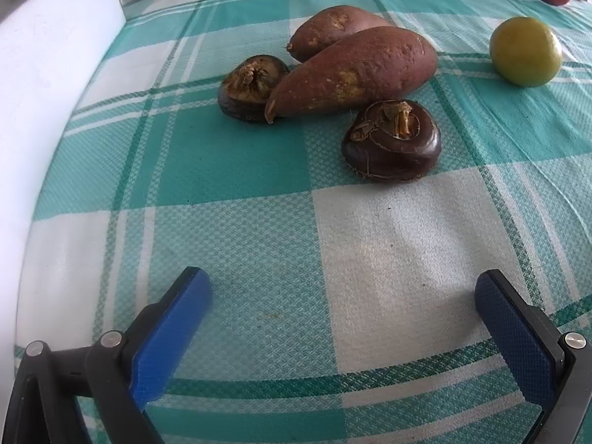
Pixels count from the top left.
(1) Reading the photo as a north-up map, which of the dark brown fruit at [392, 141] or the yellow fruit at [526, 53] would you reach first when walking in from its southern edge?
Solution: the dark brown fruit
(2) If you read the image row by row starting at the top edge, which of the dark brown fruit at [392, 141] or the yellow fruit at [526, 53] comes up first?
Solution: the yellow fruit
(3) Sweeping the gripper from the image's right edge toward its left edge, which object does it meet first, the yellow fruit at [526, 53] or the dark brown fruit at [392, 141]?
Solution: the yellow fruit
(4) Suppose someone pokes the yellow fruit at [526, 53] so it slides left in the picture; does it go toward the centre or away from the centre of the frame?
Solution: toward the centre
